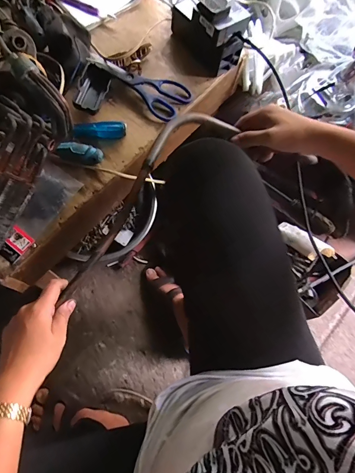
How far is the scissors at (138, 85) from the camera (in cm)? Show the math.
Opposite edges: (92, 53), (171, 119)
Actual size parallel to the image plane: about 19.4 cm
Size in pixels = sqrt((171 - 92)^2 + (119 - 53)^2) = 103 px
Focal length: about 310 px
Distance from the camera = focal length * actual size / size in pixels = 310 * 19.4 / 103 = 58.4 cm
